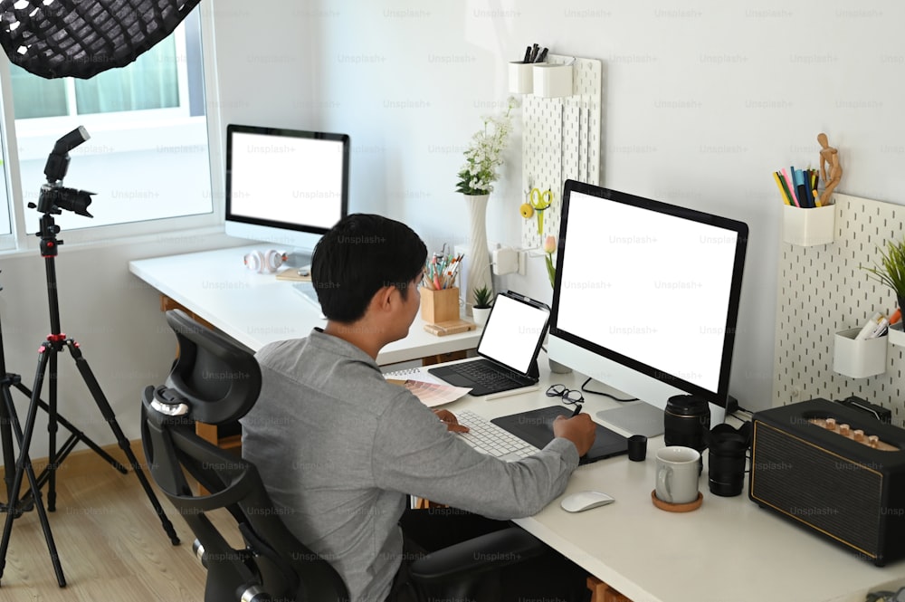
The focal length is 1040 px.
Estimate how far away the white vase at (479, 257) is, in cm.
295.9
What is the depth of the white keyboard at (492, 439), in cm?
214.1
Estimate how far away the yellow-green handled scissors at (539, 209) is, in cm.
279.4
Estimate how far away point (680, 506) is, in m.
1.809
